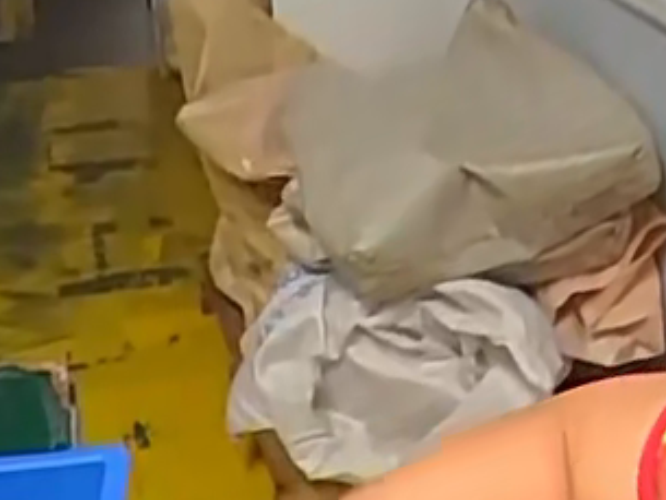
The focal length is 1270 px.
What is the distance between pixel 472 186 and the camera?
178.6 centimetres

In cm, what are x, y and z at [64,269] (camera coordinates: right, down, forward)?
(-60.0, 4.4, 292.6)

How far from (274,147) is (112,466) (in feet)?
4.492

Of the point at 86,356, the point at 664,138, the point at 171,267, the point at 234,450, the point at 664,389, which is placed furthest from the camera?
the point at 171,267

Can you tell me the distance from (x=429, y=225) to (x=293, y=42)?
1.139m

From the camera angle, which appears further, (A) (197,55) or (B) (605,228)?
(A) (197,55)

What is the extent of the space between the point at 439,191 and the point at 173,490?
0.691m

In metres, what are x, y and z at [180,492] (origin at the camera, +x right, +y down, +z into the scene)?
(-0.246, 0.393, 2.091)

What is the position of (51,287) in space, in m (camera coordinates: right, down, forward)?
(-0.613, 0.081, 2.848)

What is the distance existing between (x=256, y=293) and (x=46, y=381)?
4.792 ft

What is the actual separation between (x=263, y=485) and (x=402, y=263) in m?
0.554

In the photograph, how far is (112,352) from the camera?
8.411 ft

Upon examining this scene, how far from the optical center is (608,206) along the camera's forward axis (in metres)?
1.811

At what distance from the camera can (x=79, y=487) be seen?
0.697 m

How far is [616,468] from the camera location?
0.401m

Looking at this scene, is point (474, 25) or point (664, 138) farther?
point (474, 25)

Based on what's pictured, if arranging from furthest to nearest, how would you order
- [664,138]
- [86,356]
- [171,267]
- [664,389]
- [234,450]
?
[171,267] → [86,356] → [234,450] → [664,138] → [664,389]

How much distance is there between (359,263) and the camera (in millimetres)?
1739

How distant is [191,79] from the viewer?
2614 millimetres

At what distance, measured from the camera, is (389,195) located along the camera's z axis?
1.830 m

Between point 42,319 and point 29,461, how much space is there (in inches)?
80.91

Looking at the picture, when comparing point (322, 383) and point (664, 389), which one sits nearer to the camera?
point (664, 389)

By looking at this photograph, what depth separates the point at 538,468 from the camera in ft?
1.314
